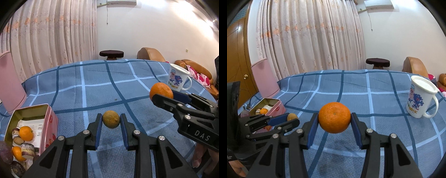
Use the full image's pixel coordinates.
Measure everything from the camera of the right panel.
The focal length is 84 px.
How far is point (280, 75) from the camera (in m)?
0.94
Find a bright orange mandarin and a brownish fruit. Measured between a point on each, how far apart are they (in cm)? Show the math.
Bright orange mandarin: pixel (334, 117), depth ≈ 10.0 cm
Brownish fruit: pixel (292, 116), depth ≈ 15.2 cm
Difference in the image plane ≈ 8.7 cm
Depth difference = 15.2 - 10.0 = 5.2 cm
Distance = √(difference in the image plane² + depth difference²) = √(8.7² + 5.2²) = 10.1 cm
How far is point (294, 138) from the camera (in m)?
0.06
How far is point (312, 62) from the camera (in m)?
1.21
